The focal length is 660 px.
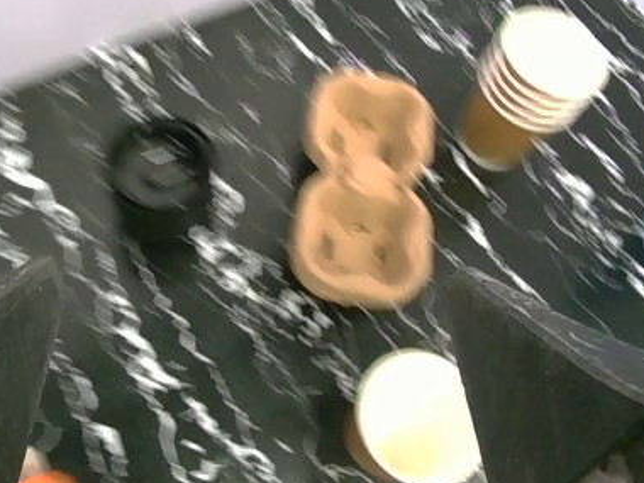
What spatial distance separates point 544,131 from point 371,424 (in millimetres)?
306

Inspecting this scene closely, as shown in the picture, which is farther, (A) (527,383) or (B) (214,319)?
(B) (214,319)

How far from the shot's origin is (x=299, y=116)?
2.148ft

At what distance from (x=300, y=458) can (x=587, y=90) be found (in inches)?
14.67

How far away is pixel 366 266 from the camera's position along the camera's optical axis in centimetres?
57.0

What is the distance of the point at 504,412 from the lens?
0.399 ft

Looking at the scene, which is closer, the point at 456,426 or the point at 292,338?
the point at 456,426

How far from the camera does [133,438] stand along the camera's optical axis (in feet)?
1.65

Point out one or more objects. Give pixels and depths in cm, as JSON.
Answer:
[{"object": "brown pulp cup carrier", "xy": [361, 188], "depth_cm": 55.6}]

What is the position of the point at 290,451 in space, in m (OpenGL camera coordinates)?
(-0.025, -0.162, -0.523)

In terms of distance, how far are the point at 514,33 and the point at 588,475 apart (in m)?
0.53

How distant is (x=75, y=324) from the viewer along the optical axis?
52.8 centimetres

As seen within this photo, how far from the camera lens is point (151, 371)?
1.724 ft

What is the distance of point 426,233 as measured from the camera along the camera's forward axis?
0.55 m

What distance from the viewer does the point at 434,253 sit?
24.39 inches

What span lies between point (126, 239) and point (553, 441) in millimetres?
508

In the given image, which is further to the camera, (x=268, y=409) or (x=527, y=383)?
(x=268, y=409)

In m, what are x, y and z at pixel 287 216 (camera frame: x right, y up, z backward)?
(-0.033, 0.024, -0.606)
